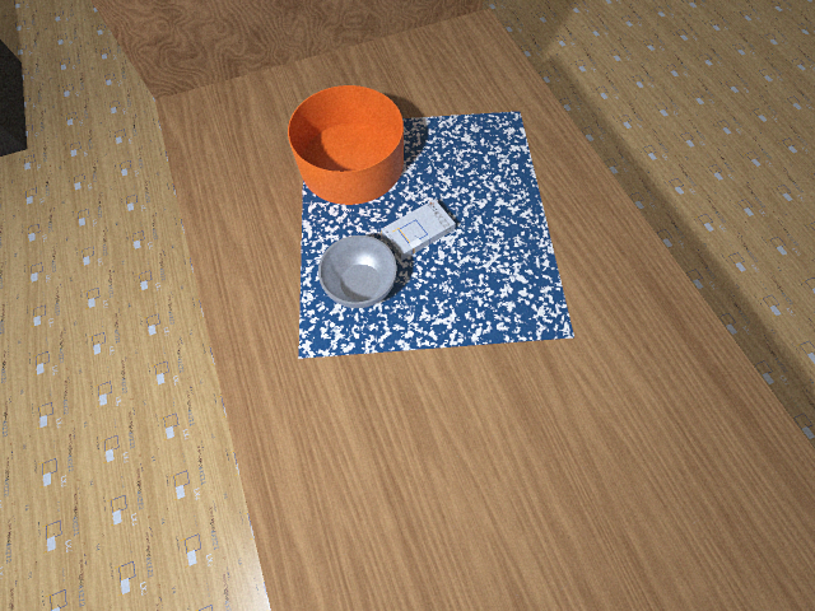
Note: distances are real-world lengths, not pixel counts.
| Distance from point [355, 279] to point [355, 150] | 25.3 centimetres |
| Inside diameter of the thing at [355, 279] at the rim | 10.4 centimetres |
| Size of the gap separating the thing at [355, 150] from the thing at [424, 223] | 6.5 centimetres |
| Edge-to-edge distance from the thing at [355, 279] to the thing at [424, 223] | 2.1 centimetres |
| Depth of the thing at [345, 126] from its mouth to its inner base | 7.6 centimetres |
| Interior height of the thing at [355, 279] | 4.2 centimetres |
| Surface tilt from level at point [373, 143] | 0 deg |
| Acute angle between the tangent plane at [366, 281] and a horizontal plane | 0 deg |
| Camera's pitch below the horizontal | 67 deg |
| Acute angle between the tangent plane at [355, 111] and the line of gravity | 1 deg |
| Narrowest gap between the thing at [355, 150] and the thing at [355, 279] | 9.0 centimetres |
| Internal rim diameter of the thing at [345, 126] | 17.7 centimetres |
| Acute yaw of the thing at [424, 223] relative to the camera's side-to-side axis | 34 deg |
